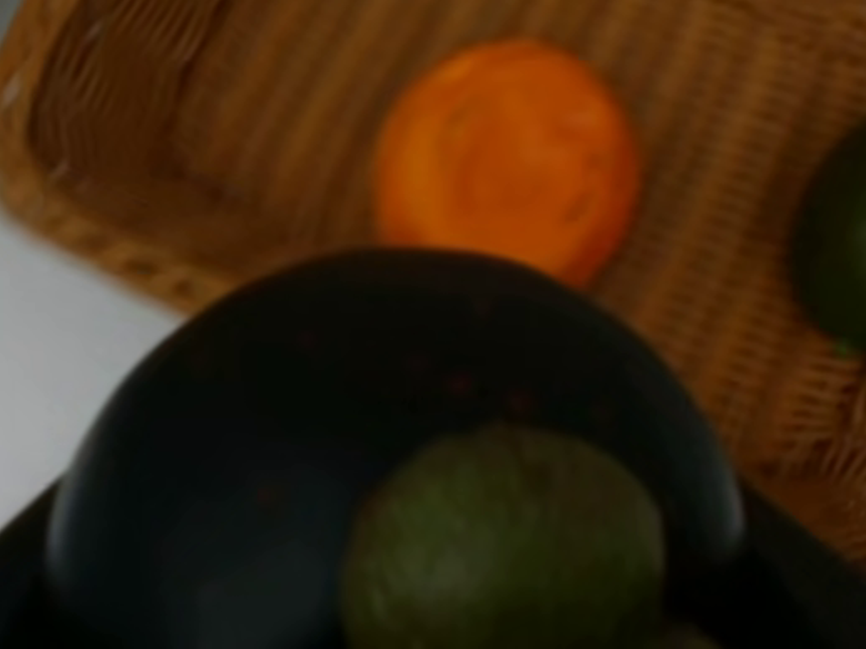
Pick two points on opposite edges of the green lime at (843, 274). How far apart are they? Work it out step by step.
Real size: about 6.5 cm
Endpoints: (843, 139), (843, 352)
Size in the image = 352 - 139 = 213 px
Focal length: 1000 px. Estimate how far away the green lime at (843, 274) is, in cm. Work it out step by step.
Depth = focal length * real size / size in the image = 1000 * 6.5 / 213 = 30.5 cm
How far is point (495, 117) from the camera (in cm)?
28.4
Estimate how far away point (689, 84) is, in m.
0.35
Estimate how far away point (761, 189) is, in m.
0.34
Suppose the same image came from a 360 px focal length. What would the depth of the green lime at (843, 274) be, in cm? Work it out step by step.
Depth = focal length * real size / size in the image = 360 * 6.5 / 213 = 11.0 cm
